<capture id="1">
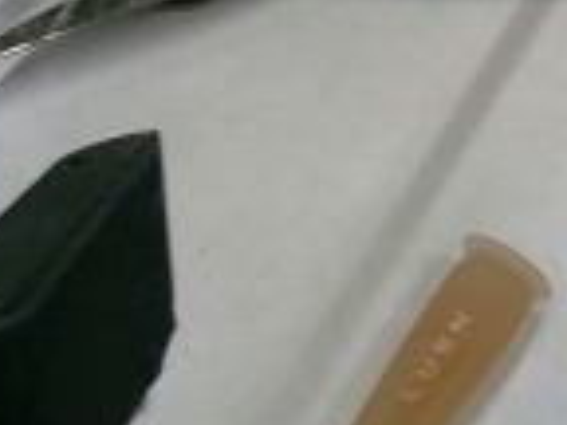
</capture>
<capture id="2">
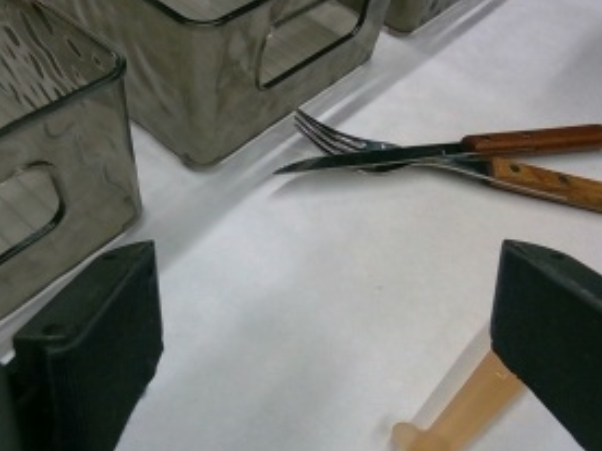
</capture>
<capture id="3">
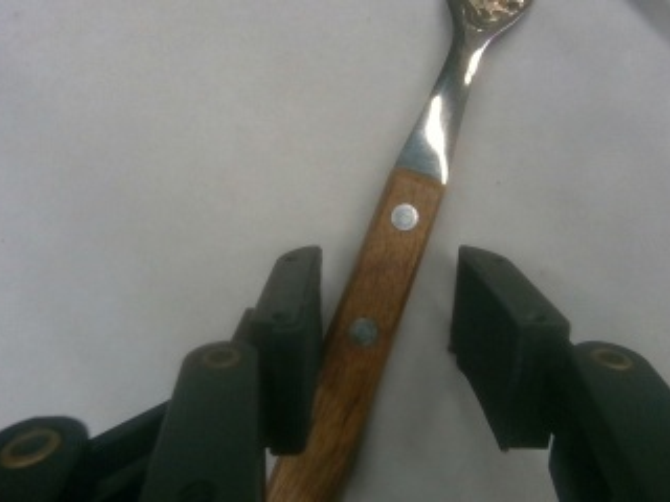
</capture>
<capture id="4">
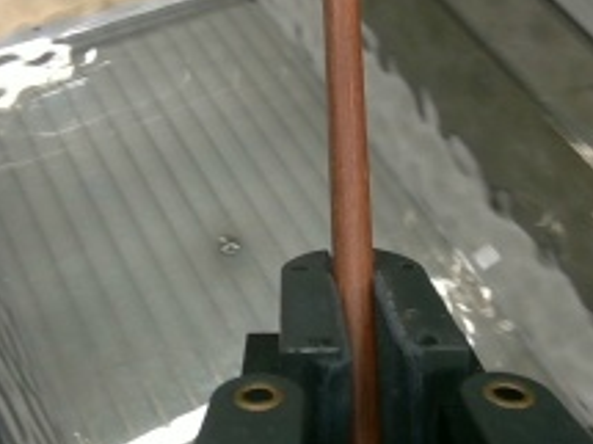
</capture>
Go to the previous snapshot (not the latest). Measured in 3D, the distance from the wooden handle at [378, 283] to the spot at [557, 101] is 7 centimeters.
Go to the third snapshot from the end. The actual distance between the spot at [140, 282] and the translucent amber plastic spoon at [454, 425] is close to 13 centimeters.
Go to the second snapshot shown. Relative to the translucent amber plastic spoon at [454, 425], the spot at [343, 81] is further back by 12 centimeters.
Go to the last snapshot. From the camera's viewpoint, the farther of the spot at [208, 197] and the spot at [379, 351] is the spot at [208, 197].
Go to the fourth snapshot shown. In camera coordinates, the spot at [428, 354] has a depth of 7 centimeters.
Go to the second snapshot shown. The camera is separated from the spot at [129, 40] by 19 centimeters.
